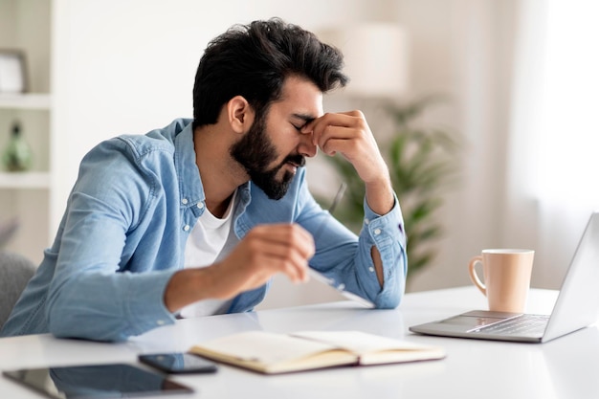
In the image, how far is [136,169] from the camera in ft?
5.14

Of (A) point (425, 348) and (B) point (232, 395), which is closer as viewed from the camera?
(B) point (232, 395)

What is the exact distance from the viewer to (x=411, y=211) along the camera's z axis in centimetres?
369

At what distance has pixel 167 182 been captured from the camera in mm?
1660

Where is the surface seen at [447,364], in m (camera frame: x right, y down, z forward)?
(0.20, 0.22, 1.19)

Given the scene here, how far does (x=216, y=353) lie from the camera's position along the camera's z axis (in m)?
1.14

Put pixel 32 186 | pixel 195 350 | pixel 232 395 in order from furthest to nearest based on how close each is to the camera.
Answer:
pixel 32 186 → pixel 195 350 → pixel 232 395

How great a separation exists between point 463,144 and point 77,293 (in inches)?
111

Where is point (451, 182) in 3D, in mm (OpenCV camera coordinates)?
(661, -75, 3893)

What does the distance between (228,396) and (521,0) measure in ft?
9.92

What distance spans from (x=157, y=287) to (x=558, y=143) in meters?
2.57

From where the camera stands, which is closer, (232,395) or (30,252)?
(232,395)

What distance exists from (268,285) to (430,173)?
6.61 feet

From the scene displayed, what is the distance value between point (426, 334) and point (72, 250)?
1.85ft

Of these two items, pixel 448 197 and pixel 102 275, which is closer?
pixel 102 275

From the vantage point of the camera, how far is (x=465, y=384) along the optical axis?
3.53 ft

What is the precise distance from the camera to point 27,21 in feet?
10.5

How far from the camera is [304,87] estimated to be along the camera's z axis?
1.81 meters

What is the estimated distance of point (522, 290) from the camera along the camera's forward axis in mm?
1634

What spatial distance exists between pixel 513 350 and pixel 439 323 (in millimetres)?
189

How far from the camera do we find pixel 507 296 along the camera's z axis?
1627mm

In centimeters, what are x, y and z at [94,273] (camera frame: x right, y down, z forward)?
(-30, 11, 131)

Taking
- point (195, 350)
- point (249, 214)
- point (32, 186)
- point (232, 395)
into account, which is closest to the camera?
point (232, 395)
